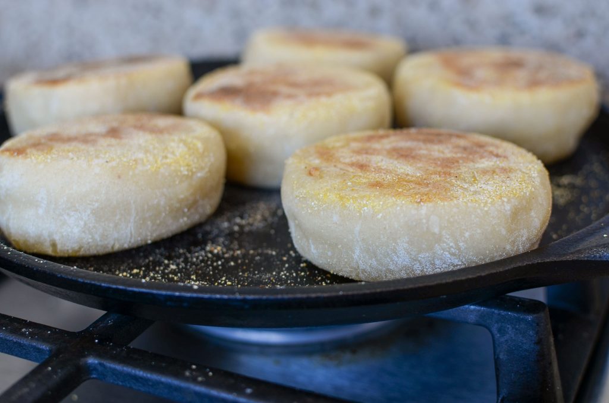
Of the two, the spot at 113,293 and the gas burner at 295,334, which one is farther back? The gas burner at 295,334.
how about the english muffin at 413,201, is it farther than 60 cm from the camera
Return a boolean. False
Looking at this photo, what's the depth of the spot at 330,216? About 30.2 cm.
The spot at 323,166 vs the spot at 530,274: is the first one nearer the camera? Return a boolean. False
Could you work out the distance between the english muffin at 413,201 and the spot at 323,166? About 4.4 cm.
